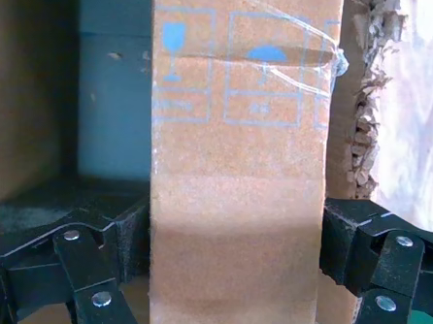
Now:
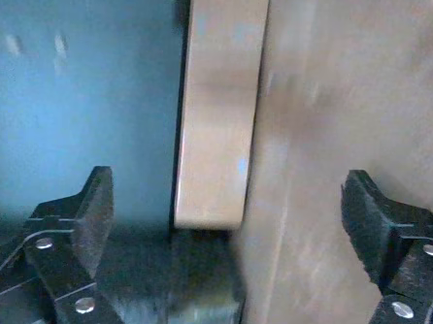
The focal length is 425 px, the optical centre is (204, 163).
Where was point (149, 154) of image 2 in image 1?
hidden
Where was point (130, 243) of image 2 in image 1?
hidden
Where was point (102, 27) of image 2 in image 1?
hidden
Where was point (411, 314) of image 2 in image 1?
on the gripper
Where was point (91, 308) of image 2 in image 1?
on the gripper
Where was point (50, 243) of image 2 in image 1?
on the gripper
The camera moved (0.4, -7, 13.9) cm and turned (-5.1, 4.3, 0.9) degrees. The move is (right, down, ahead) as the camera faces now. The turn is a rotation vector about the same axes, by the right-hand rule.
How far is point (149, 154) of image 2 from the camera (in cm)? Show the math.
Same point in image 1: hidden, so can't triangulate
Depth by eye ≈ 32.9 cm
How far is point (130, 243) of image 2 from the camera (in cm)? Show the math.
Same point in image 1: hidden, so can't triangulate
Depth by eye ≈ 34.2 cm
